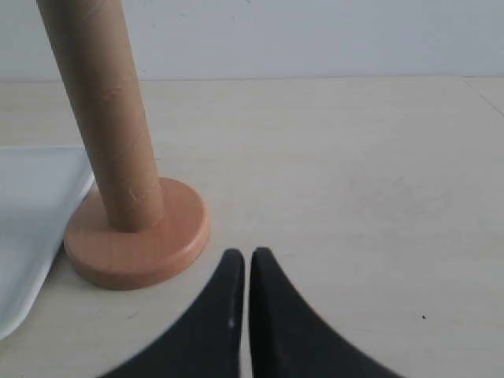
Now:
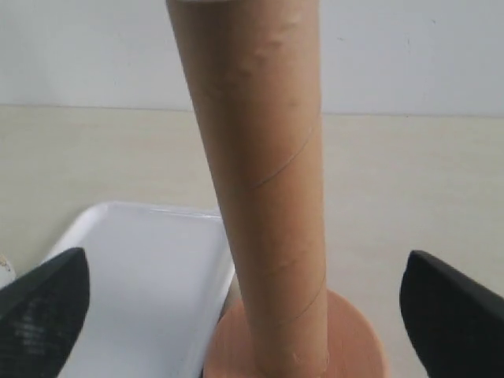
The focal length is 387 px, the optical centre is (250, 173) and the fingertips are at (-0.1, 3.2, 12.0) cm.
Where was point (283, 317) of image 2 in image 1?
[115, 153]
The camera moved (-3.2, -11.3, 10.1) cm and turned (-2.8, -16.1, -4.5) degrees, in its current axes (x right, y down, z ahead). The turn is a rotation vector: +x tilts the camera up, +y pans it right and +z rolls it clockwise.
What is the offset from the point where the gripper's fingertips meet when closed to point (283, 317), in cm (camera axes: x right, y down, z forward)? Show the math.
Same point in image 1: (115, 153)
Lens distortion: small
With the camera's turn undone = (115, 153) rotated by (2.8, 16.1, 4.5) degrees = (231, 130)
Disparity in y = 130 - 317 = -187 px
Pixels from centre = 130 - 173 = -43 px
Depth = (focal length * move down - pixels from centre * move ahead) / disparity = (387 * (-11.3) - (-43) * 10.1) / (-187) = (-4373.1 - (-434.3)) / (-187) = -3938.8 / (-187) = 21.1 cm
Right of the camera = (x - centre x) * depth / focal length = (283 - 250) * 21.1 / 387 = 1.8 cm
Down from the camera = (y - centre y) * depth / focal length = (317 - 173) * 21.1 / 387 = 7.9 cm
From the fingertips = (right, down, depth) - fingertips = (1.8, 7.9, 21.1) - (-0.1, 3.2, 12.0) = (1.9, 4.7, 9.1) cm
Between the fingers? no
